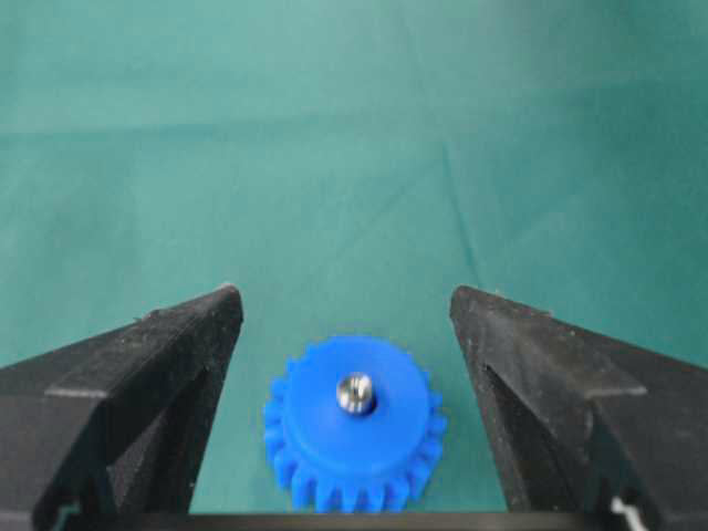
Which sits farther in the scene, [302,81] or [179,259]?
[302,81]

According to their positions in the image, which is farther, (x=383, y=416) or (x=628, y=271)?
(x=628, y=271)

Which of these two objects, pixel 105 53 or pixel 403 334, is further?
pixel 105 53

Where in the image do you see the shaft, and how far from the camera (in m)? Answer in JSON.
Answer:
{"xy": [354, 393], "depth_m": 0.237}

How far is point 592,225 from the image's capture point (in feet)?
1.136

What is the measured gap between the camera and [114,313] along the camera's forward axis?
0.305m

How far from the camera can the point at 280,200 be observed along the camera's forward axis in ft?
1.123

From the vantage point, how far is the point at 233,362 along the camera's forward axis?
0.296 metres

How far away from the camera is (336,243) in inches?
13.02

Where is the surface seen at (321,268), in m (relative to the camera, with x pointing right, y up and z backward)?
(-0.013, 0.003, -0.323)

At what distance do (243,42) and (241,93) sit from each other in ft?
0.132

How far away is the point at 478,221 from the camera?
0.343 metres

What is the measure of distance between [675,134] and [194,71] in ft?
0.851

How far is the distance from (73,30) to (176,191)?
0.132m

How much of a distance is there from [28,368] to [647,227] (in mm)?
318

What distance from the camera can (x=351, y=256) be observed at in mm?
328

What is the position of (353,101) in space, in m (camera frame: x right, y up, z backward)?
(0.002, 0.093, -0.381)

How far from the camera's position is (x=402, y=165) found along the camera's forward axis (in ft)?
1.178
